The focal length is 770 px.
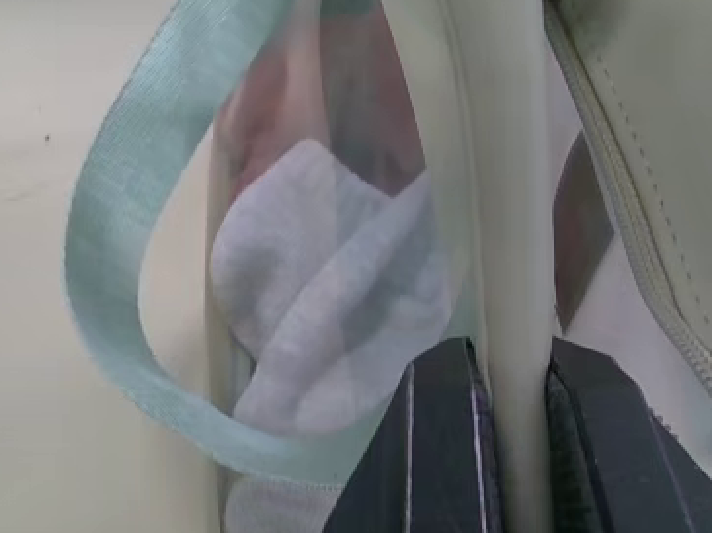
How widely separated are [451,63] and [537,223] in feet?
0.089

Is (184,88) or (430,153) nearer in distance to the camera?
(430,153)

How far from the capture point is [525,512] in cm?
7.1

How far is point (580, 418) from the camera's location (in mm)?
69

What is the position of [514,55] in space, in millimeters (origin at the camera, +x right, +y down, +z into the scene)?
(20, -26, 98)

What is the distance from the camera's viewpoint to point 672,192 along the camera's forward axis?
0.109 meters

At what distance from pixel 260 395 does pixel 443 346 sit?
0.368 feet

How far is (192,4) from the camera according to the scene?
16.7 cm

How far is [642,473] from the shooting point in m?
0.063

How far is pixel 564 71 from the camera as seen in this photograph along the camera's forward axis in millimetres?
117

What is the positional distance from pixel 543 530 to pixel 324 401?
0.114 meters

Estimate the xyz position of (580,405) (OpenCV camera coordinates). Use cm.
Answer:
(2.1, 1.3, 7.1)

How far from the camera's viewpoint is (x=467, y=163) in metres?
0.096

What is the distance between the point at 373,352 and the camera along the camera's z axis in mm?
182

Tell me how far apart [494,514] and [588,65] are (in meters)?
0.079

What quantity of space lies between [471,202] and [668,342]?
0.037 metres

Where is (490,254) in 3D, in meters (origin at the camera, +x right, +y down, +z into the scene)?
(0.015, -0.001, 0.088)

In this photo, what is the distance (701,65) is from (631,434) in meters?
0.072

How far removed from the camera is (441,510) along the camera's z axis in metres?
0.061

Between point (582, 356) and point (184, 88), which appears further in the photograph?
point (184, 88)
